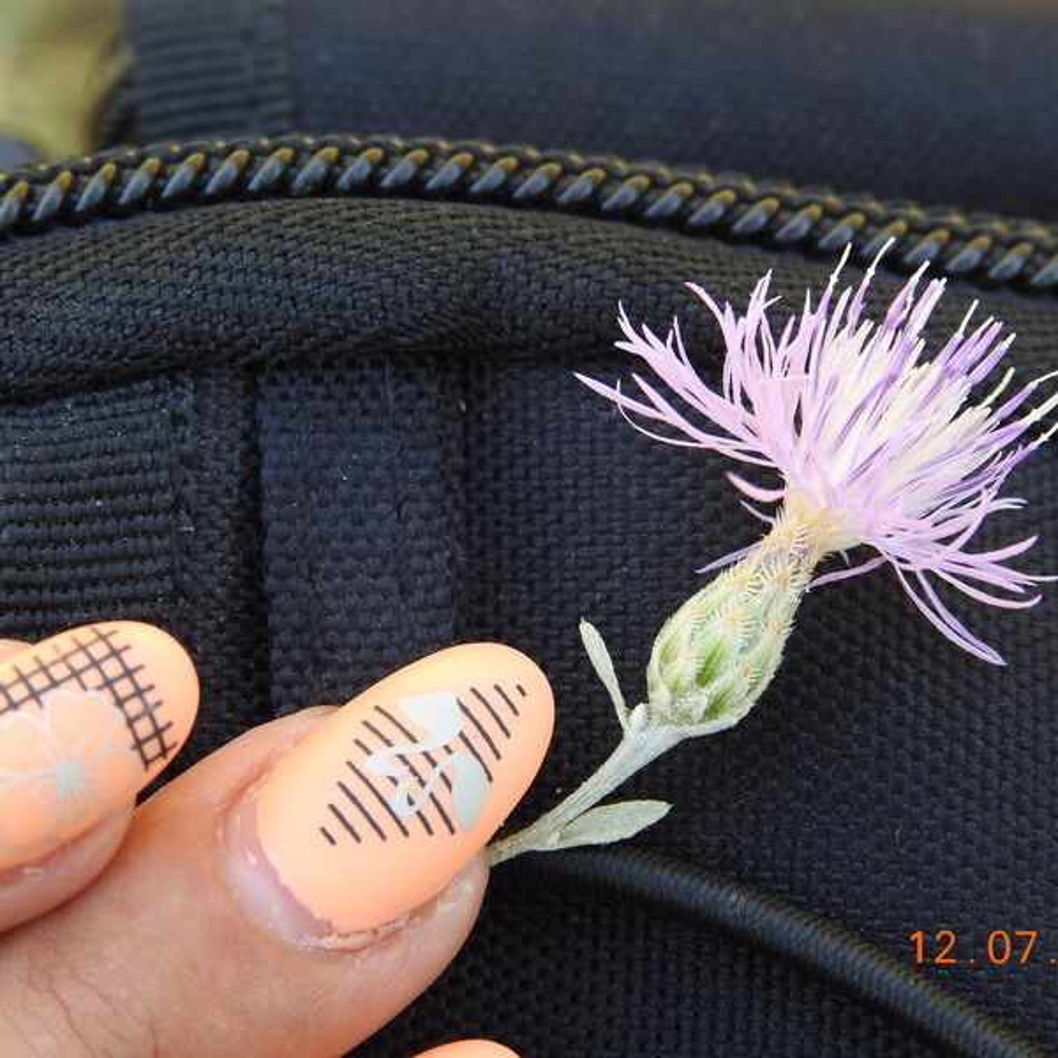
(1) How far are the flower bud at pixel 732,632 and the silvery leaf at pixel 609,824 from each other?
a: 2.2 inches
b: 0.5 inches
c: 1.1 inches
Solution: b
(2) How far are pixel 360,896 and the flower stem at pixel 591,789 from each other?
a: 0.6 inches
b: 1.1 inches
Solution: a
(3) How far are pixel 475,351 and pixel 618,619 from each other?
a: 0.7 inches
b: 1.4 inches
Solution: a
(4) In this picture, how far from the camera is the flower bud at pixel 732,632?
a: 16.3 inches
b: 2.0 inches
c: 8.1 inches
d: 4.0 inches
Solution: d
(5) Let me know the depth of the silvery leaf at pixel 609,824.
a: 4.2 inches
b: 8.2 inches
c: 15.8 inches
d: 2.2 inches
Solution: a
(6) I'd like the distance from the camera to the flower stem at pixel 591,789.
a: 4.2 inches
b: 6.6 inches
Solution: a
